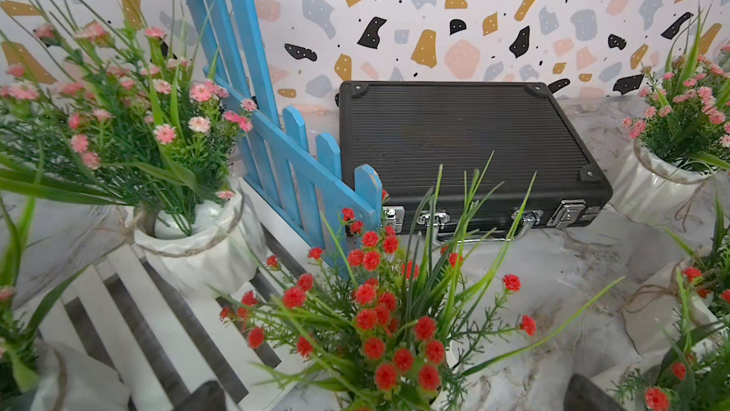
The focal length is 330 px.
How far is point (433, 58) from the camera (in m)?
0.491
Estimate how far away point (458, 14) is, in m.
0.452
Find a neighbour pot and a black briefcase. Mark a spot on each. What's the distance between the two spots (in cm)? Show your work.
Neighbour pot: pixel (655, 187), depth ~ 36.9 cm
Black briefcase: pixel (412, 125), depth ~ 39.2 cm
Difference in the image plane ~ 27.6 cm
Depth difference = 39.2 - 36.9 = 2.3 cm
Straight-line distance = sqrt(difference in the image plane**2 + depth difference**2) = sqrt(27.6**2 + 2.3**2) = 27.7 cm
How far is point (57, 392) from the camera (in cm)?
18.8
